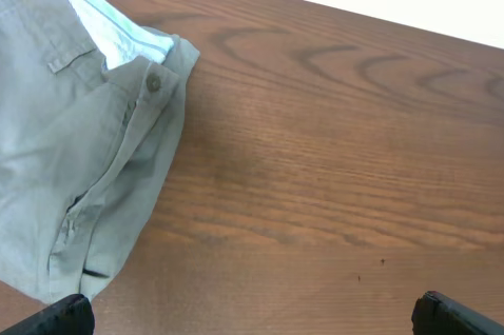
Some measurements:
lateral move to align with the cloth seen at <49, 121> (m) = left: 0.18
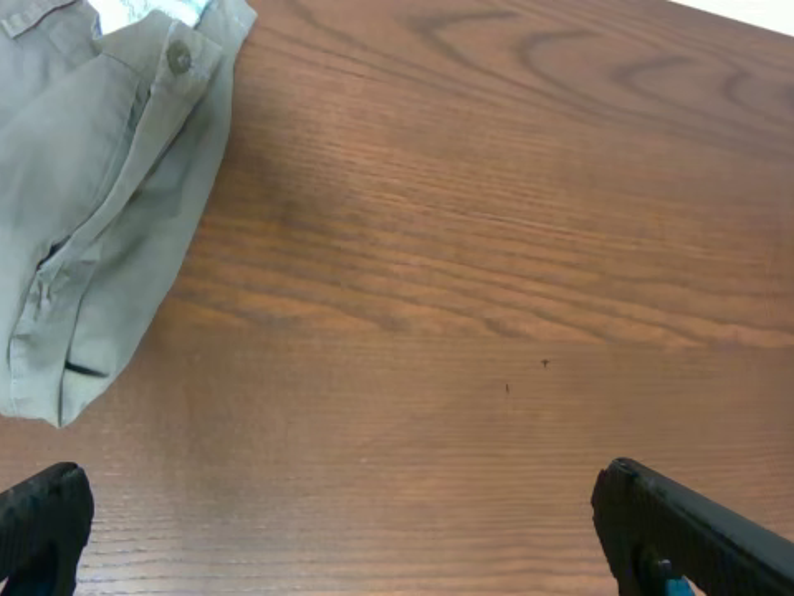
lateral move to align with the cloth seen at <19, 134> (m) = left: 0.17
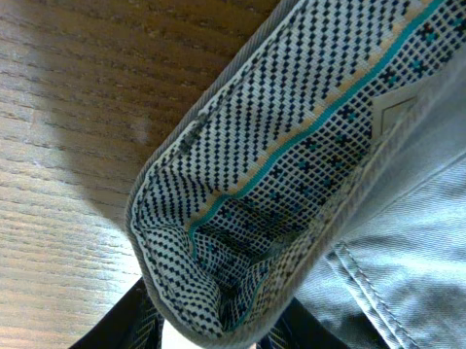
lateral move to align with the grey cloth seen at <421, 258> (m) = right: 0.06
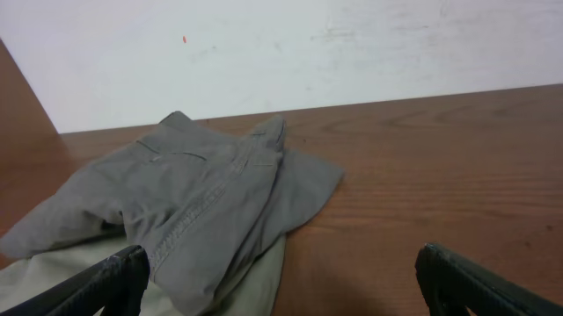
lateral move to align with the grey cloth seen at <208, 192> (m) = left: 0.07
